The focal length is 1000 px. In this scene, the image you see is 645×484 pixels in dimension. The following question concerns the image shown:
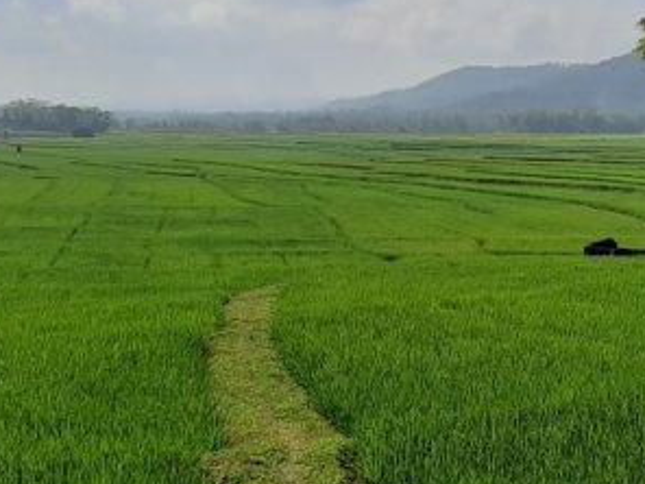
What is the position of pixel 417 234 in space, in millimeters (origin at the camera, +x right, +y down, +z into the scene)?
(2995, -238, 31310)

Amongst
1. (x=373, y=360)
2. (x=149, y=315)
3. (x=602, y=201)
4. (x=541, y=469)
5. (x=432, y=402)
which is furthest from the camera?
(x=602, y=201)

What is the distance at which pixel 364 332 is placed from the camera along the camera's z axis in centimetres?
1338

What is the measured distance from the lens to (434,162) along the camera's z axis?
76.3 meters

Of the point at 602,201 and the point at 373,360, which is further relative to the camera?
the point at 602,201

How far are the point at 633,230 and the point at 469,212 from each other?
739 centimetres

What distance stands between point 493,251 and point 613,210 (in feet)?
46.9

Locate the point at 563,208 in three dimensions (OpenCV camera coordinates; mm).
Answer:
(9799, -1373, 40022)

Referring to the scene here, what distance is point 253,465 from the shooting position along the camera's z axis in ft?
27.2

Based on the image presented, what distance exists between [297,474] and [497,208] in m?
33.0

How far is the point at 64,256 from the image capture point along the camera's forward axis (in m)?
26.0

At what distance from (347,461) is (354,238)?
22.1 meters

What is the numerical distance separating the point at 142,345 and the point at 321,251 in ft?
48.4

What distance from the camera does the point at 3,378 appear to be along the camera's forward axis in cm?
1120

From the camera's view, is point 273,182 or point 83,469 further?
point 273,182

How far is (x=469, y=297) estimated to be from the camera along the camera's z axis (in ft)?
53.1

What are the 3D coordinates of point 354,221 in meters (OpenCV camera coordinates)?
(1.14, -0.73, 35.30)

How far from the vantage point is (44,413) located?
975 centimetres

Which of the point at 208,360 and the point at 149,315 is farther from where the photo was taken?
the point at 149,315

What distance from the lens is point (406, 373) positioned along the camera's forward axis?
10.9 m

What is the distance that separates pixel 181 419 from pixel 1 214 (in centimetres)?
2944

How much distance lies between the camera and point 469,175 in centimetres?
5859

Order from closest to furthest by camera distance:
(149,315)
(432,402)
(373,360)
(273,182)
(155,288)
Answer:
(432,402) → (373,360) → (149,315) → (155,288) → (273,182)
